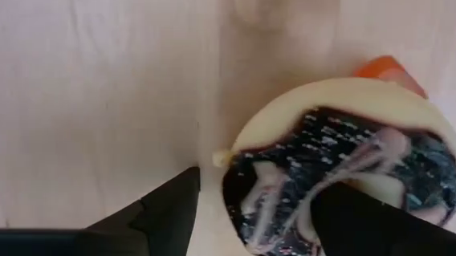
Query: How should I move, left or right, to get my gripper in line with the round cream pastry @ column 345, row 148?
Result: right
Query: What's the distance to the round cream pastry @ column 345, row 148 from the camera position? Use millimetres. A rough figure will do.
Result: 83
